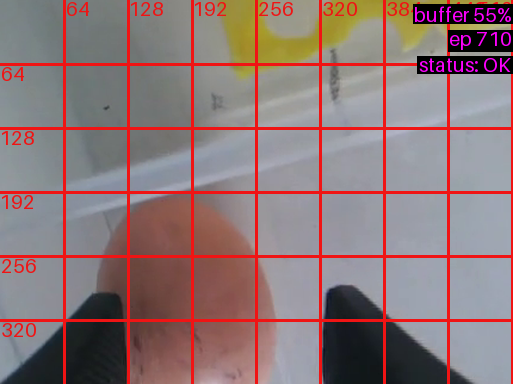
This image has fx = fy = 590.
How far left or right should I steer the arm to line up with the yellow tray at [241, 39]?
5 mm to the right
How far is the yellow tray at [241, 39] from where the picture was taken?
138 mm
